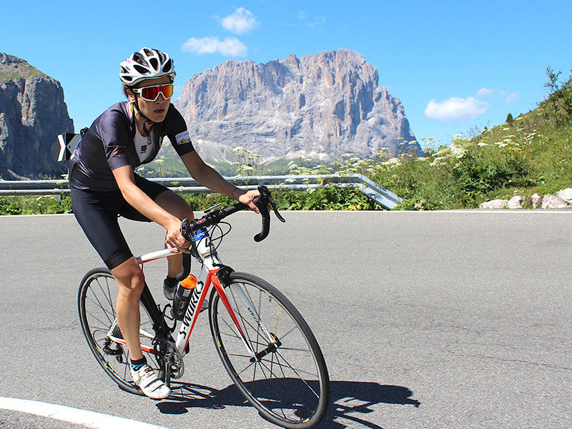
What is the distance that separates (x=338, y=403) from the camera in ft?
10.9

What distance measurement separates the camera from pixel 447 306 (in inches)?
202

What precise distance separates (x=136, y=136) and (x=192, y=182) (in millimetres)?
8808

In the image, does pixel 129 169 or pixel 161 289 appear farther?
pixel 161 289

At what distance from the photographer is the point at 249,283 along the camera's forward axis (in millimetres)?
3023

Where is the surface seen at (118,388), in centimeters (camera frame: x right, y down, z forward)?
(-116, 120, 371)

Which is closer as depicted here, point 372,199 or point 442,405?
point 442,405

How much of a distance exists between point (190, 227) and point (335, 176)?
8.21m

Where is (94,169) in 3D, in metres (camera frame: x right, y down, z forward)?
(-1.23, -0.29, 3.44)

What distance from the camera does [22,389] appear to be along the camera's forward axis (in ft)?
12.0

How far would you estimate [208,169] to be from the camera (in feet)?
12.1

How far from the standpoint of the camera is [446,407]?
321 cm

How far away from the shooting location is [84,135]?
348 centimetres

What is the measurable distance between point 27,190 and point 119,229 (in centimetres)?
1017

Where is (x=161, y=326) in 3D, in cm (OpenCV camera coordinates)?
(-82, 74, 354)

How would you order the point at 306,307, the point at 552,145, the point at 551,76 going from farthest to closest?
the point at 551,76, the point at 552,145, the point at 306,307

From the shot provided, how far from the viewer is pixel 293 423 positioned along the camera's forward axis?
2997 mm

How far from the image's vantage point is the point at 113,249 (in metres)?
3.29

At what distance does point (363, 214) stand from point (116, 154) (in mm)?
7053

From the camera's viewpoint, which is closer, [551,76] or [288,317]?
[288,317]

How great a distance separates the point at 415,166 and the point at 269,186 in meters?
3.74

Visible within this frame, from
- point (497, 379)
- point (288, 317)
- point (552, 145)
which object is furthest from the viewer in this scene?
point (552, 145)

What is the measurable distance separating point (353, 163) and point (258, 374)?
30.6ft
